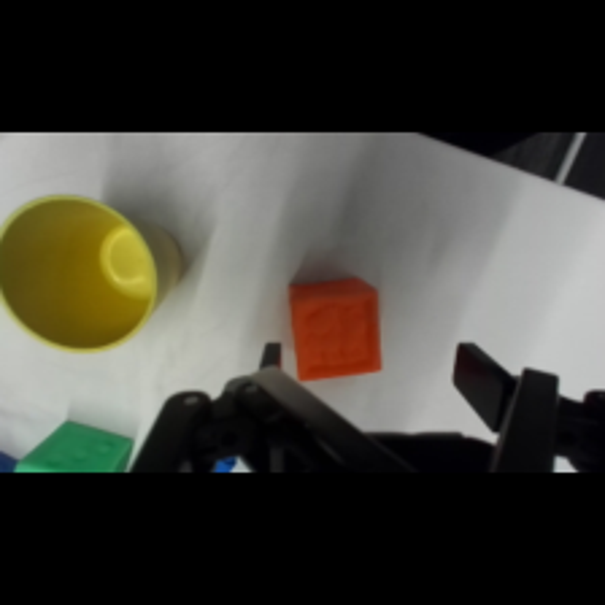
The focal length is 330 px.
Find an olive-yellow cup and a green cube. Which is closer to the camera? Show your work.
Olive-yellow cup: pixel (79, 276), depth ≈ 21.2 cm
Green cube: pixel (71, 449), depth ≈ 23.8 cm
Compare the depths: 21.2 < 23.8
Closer to the camera: olive-yellow cup
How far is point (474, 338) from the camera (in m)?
0.27
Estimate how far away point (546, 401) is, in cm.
9.0
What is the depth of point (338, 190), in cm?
23.6
